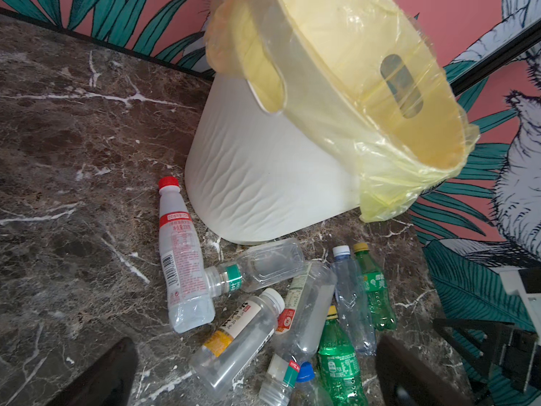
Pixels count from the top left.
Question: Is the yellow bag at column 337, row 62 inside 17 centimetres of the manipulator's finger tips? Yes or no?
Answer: No

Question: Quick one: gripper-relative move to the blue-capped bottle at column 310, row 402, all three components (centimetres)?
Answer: right: 7.9; down: 29.6; forward: 13.2

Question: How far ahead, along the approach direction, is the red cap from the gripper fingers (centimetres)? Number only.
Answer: 28.4

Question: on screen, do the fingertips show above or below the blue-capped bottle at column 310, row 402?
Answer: Above

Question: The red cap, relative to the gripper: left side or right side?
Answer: left

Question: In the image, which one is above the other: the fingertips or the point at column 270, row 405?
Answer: The fingertips

